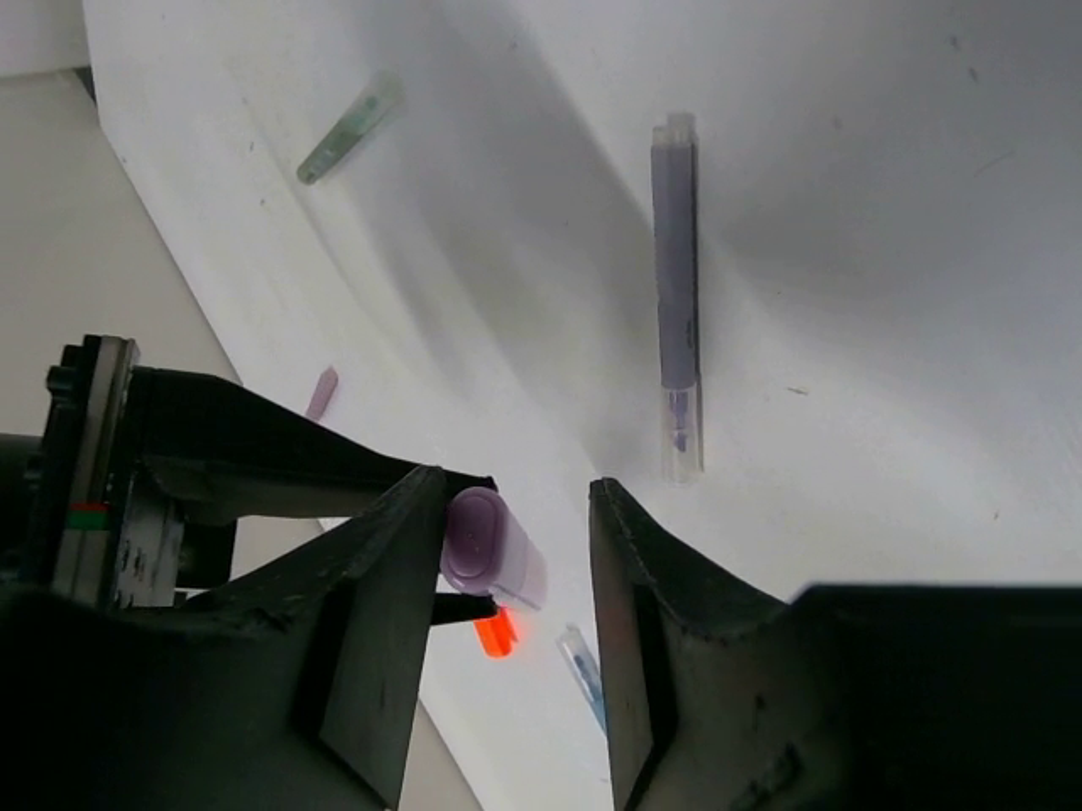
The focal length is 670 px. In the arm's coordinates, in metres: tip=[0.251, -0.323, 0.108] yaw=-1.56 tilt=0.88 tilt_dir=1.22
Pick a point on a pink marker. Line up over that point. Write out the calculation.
Pink marker: at (491, 556)
Where the gripper would land: (755, 352)
Error right in the picture ≈ 0.006 m, ignoring height (the point only appears left of the landing spot because of the viewpoint)
Error up in the picture ≈ -0.010 m
Picture right, in the arm's axes = (cos(yaw), sin(yaw)) = (cos(-1.56), sin(-1.56)) = (0.011, -1.000)
Picture up, in the arm's axes = (-sin(yaw), cos(yaw)) = (1.000, 0.011)
Move = error right × picture right + error up × picture up = 0.006 × (0.011, -1.000) + (-0.010) × (1.000, 0.011) = (-0.010, -0.006) m
Target = tip + move = (0.251, -0.323) + (-0.010, -0.006) = (0.241, -0.329) m
Distance to move = √((-0.010)² + (-0.006)²) = 0.012 m
Lined up already (within 0.02 m)? 0.012 < 0.02, so yes
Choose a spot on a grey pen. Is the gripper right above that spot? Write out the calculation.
Grey pen: at (673, 139)
Where the gripper would land: (755, 352)
Error right in the picture ≈ -0.032 m
Error up in the picture ≈ 0.056 m
Picture right, in the arm's axes = (cos(yaw), sin(yaw)) = (cos(-1.56), sin(-1.56)) = (0.011, -1.000)
Picture up, in the arm's axes = (-sin(yaw), cos(yaw)) = (1.000, 0.011)
Move = error right × picture right + error up × picture up = -0.032 × (0.011, -1.000) + 0.056 × (1.000, 0.011) = (0.056, 0.033) m
Target = tip + move = (0.251, -0.323) + (0.056, 0.033) = (0.307, -0.290) m
Distance to move = √(0.056² + 0.033²) = 0.065 m
Lined up (within 0.02 m)? 0.065 ≥ 0.02, so no
